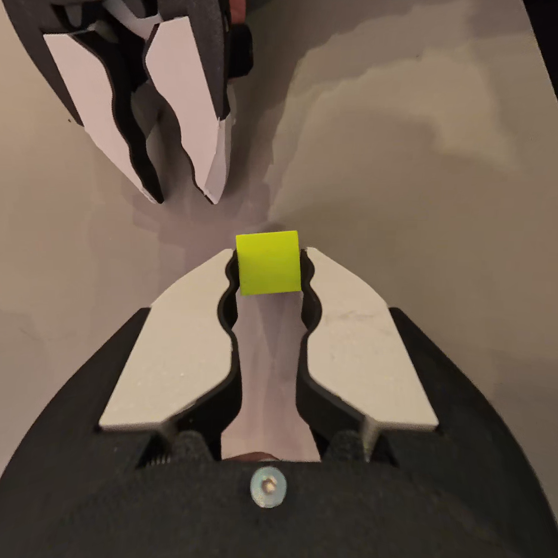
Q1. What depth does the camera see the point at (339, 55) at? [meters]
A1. Approximately 0.201 meters.

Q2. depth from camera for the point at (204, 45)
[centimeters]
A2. Approximately 12.6 centimeters.

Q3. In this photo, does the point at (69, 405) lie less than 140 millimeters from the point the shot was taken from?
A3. Yes.

